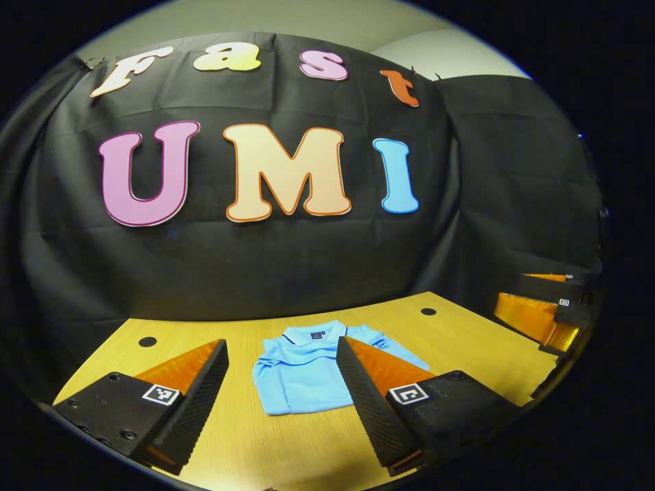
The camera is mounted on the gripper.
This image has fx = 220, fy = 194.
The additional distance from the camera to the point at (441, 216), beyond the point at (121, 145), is 17in.
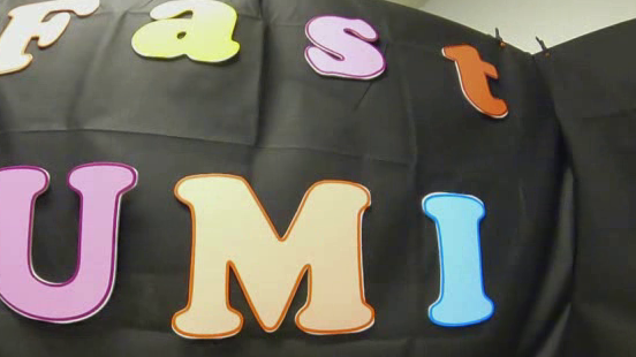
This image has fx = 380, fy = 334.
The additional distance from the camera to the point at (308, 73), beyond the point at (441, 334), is 7in.
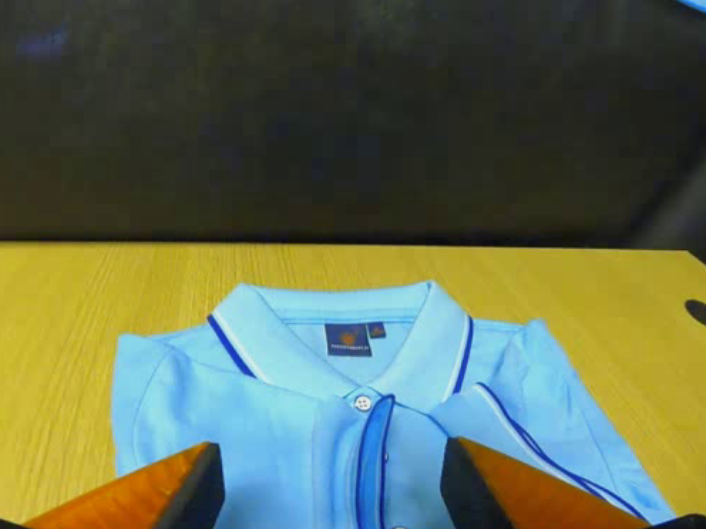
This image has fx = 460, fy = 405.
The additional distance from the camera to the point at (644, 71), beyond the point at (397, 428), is 5in.
